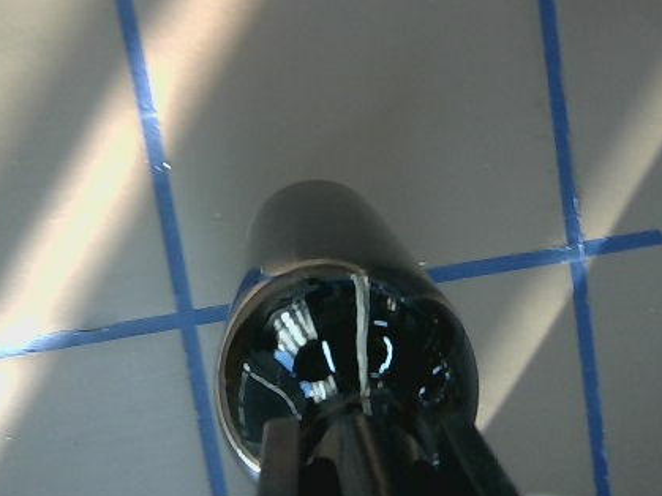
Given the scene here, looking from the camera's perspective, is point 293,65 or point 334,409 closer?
point 334,409

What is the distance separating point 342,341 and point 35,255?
30.2 centimetres

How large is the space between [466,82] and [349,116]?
7.2 centimetres

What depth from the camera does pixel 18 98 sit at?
0.411 metres

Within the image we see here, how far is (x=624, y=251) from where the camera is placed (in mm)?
457

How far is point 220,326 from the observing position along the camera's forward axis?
0.445 m

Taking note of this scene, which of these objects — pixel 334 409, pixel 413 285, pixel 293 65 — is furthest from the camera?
pixel 293 65

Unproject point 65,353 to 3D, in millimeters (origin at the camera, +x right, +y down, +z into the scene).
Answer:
(-159, 63, 441)

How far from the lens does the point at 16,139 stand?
415 mm

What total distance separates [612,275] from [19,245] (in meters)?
0.359

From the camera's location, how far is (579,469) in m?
0.481

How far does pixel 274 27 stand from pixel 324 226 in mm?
209

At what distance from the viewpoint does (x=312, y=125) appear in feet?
1.402

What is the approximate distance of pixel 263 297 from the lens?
196 mm

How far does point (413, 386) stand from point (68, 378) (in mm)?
318

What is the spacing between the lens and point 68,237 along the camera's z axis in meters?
0.428

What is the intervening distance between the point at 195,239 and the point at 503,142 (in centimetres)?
19.3

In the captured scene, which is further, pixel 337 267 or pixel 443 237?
pixel 443 237

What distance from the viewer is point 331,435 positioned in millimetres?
157

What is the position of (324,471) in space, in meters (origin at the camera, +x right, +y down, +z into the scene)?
(-0.001, 0.043, 0.144)

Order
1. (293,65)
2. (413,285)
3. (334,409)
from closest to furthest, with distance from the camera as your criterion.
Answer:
(334,409)
(413,285)
(293,65)

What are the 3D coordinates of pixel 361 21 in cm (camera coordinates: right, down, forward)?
(1.7, -13.2, 41.8)

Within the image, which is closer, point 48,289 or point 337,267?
point 337,267
